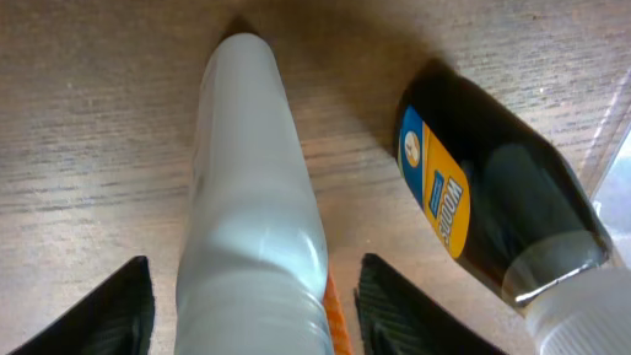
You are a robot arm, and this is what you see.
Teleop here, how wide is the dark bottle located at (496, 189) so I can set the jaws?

1.8 inches

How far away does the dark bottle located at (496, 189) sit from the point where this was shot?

4.4 inches

